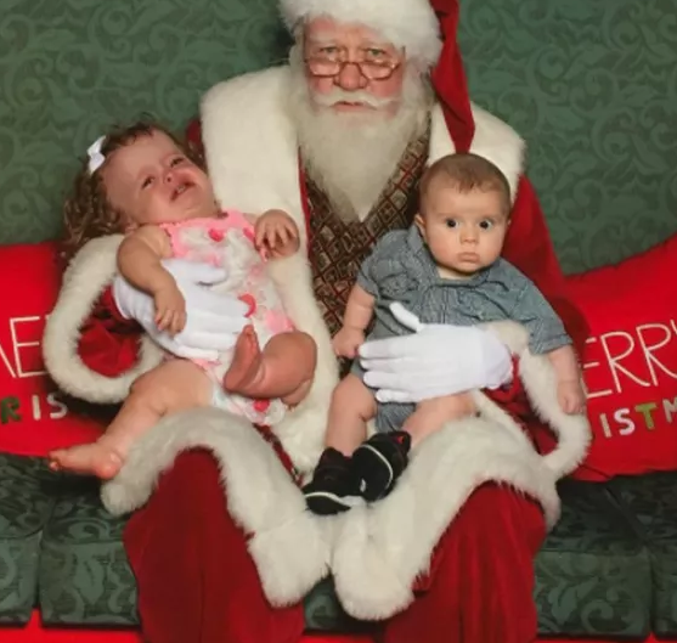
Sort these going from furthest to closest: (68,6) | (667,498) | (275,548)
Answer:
(68,6), (667,498), (275,548)

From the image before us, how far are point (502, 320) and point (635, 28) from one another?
0.85 meters

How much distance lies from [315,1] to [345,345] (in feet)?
1.92

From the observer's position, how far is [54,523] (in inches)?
83.9

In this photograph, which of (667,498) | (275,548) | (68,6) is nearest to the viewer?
(275,548)

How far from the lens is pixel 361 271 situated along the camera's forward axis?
236 centimetres

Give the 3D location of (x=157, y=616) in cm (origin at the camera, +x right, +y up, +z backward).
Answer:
(-25, -41, -199)

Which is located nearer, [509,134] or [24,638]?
[24,638]

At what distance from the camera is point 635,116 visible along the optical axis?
2.81 metres

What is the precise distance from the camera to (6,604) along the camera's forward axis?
2.07m

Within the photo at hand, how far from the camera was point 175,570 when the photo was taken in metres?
1.98

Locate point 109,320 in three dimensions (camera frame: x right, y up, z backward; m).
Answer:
(-0.38, 0.00, -2.37)

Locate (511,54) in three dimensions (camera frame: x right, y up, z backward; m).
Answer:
(0.34, 0.52, -2.81)

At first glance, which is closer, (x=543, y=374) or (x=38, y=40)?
(x=543, y=374)

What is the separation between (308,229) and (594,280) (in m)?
0.55

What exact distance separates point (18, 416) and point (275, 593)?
741mm

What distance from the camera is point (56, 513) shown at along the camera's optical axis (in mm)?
2168

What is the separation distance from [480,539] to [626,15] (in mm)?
1299

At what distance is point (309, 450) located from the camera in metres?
2.32

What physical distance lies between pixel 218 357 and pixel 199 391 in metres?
0.06

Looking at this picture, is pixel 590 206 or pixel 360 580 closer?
pixel 360 580

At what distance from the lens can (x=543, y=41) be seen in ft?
9.22

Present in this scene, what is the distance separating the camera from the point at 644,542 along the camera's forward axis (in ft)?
7.05
